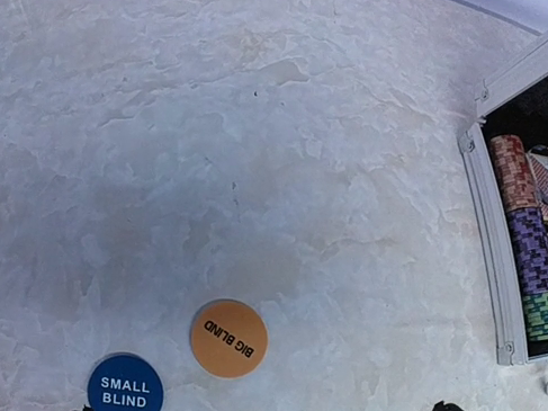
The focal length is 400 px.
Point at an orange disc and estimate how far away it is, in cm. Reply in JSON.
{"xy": [230, 339], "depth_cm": 24.7}
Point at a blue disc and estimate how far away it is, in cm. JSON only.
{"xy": [125, 390], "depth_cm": 22.6}
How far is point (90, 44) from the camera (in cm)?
30.8
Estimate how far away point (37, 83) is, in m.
0.288
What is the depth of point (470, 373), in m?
0.262
